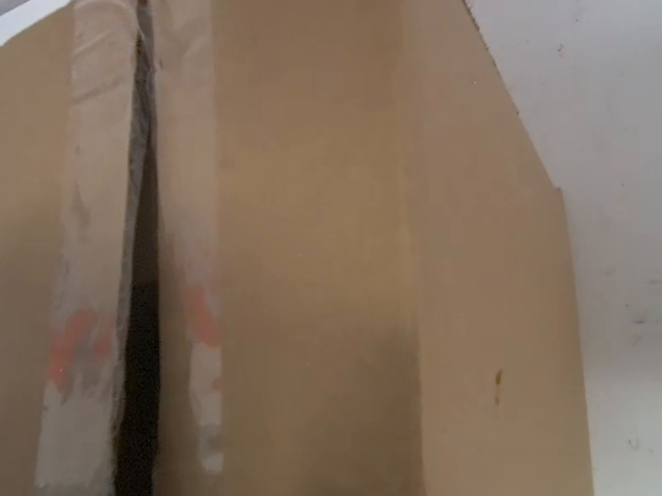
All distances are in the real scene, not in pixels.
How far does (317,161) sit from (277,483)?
1.91 inches

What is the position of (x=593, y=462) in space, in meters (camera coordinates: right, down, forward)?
(0.100, 0.076, 0.200)

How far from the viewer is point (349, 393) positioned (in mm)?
81

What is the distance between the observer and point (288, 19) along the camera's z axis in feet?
0.351

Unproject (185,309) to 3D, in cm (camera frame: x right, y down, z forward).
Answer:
(-2.6, 1.1, 10.4)

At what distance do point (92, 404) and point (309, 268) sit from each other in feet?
0.171

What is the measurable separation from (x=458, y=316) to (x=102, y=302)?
7.0 centimetres

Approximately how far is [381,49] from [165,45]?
0.175ft

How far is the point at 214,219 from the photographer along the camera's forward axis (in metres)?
0.106

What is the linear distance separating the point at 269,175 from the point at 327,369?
3.4 centimetres

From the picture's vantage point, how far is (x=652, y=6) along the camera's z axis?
0.787 ft

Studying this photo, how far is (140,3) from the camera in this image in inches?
5.26

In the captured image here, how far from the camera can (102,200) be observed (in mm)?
124

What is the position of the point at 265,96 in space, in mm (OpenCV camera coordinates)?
(-11, -25, 106)

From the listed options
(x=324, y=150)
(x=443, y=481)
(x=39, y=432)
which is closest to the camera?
(x=443, y=481)

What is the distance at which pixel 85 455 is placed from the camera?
4.19 inches

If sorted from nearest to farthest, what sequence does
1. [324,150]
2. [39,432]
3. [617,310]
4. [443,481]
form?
[443,481], [324,150], [39,432], [617,310]

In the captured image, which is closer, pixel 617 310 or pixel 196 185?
pixel 196 185

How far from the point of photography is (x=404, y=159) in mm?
86

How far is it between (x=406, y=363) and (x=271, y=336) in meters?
0.025

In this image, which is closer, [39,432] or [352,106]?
[352,106]

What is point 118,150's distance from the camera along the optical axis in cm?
12.5

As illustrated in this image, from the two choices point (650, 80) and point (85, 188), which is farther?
point (650, 80)
